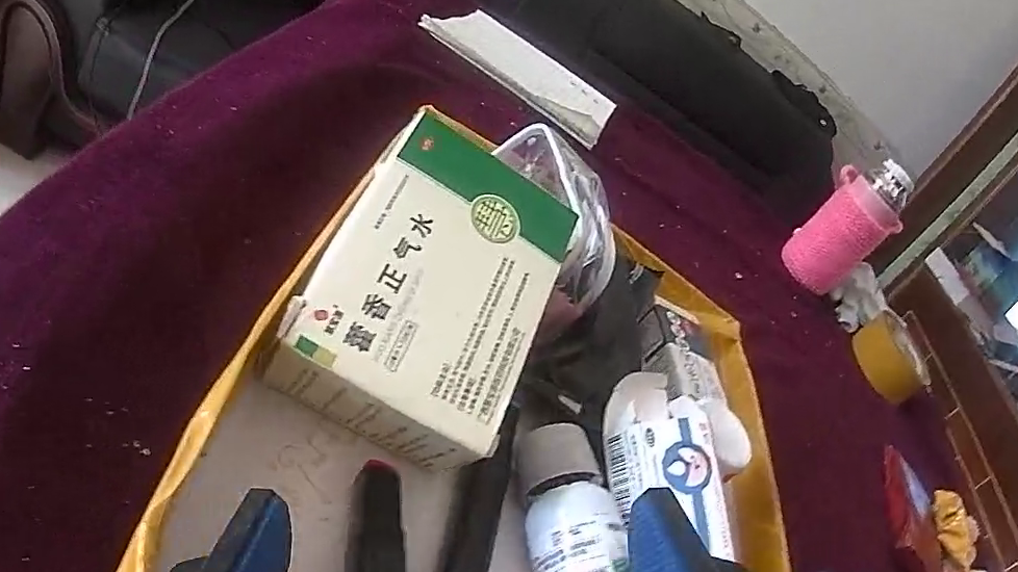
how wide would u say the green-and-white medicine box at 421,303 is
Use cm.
7.0

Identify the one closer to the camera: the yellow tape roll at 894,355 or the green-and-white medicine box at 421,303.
green-and-white medicine box

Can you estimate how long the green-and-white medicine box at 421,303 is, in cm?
10.4

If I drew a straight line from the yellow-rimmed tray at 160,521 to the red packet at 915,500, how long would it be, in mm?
550

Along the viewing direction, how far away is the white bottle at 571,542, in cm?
19.2

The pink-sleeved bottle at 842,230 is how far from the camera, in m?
0.608

